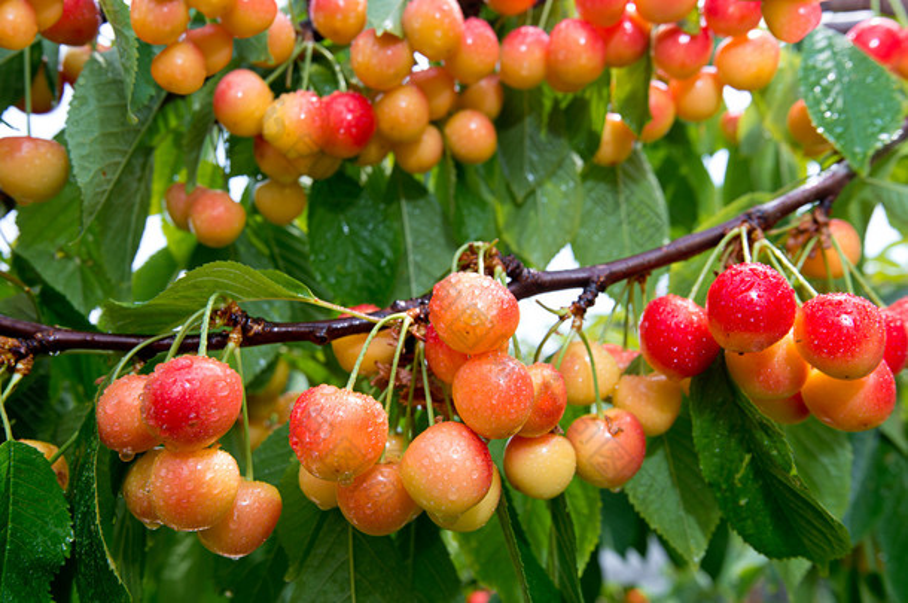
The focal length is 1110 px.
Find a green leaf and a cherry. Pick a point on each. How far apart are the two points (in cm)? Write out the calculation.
Green leaf: at (200, 295), depth ≈ 26.7 cm
Cherry: at (191, 401), depth ≈ 23.4 cm
Offset across the image ≈ 2.3 cm
Depth offset = 26.7 - 23.4 = 3.3 cm
Straight-line distance = sqrt(offset across the image^2 + depth offset^2) = sqrt(2.3^2 + 3.3^2) = 4.0 cm
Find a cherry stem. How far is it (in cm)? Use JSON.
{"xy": [27, 88], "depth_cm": 32.3}
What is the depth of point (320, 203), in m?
0.363
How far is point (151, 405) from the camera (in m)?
0.234
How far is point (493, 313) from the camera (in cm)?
23.9
